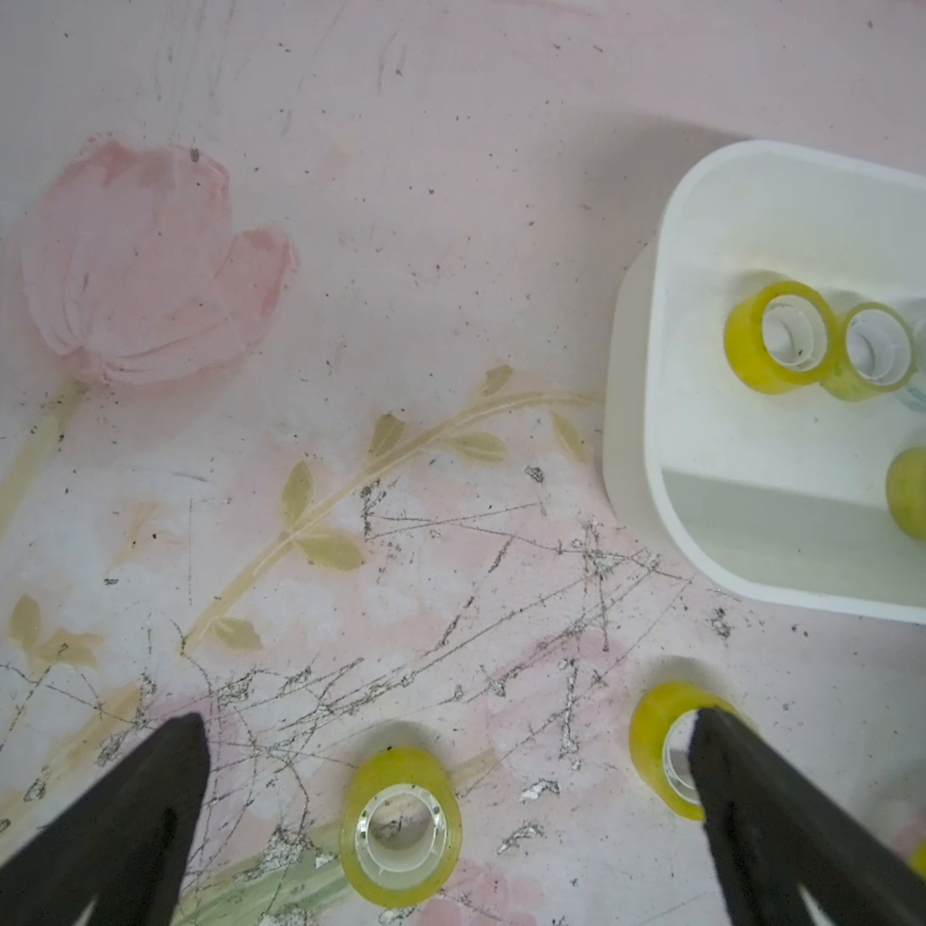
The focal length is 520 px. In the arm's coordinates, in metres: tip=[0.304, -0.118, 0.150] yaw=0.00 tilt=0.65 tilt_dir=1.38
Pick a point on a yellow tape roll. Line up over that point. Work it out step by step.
Yellow tape roll: pixel (399, 860)
Where the gripper would land: (406, 628)
Gap right in the picture ~ -0.003 m
Gap up in the picture ~ -0.080 m
Picture right, in the arm's axes = (cos(yaw), sin(yaw)) = (cos(0.00), sin(0.00)) = (1.000, 0.000)
Picture up, in the arm's axes = (-sin(yaw), cos(yaw)) = (0.000, 1.000)
Move = gap right * picture right + gap up * picture up = -0.003 * (1.000, 0.000) + (-0.080) * (0.000, 1.000) = (-0.003, -0.080) m
Target = tip + move = (0.304, -0.118) + (-0.003, -0.080) = (0.301, -0.198) m
Length of the move = sqrt((-0.003)**2 + (-0.080)**2) = 0.080 m
Lined up to begin with (within 0.02 m)? 0.080 >= 0.02, so no
